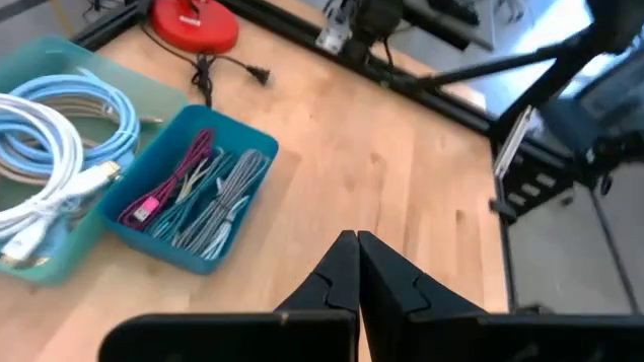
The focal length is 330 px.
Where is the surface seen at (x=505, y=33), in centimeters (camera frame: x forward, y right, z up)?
(381.7, 215.0, 172.2)

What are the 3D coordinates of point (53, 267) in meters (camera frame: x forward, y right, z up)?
(0.291, -0.240, -0.077)

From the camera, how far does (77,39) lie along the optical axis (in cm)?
46.6

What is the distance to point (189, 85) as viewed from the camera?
1.689ft

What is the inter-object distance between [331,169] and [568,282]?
1847mm

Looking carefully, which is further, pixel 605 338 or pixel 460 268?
pixel 460 268

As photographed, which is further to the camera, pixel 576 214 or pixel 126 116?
pixel 576 214

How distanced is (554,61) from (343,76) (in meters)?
0.391

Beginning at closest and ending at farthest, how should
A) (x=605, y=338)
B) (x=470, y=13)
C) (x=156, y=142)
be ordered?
(x=605, y=338)
(x=156, y=142)
(x=470, y=13)

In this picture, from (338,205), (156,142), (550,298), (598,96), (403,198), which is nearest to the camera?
(156,142)

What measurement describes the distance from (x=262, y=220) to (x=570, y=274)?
200.3 centimetres

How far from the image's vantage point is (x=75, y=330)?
298 mm

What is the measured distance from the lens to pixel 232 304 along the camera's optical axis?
0.357 metres

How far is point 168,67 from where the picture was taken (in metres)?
0.523

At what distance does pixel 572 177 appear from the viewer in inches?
29.18

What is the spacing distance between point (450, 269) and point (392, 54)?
52.1 cm

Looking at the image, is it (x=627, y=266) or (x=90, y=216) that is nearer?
(x=90, y=216)

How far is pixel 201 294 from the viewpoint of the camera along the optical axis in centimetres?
35.2

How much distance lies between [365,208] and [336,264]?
0.425 metres

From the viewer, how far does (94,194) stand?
311 millimetres

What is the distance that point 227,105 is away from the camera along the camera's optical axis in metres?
0.522

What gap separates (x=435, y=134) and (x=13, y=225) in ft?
2.121

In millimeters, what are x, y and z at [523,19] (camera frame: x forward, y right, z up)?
(4078, 2527, 2020)
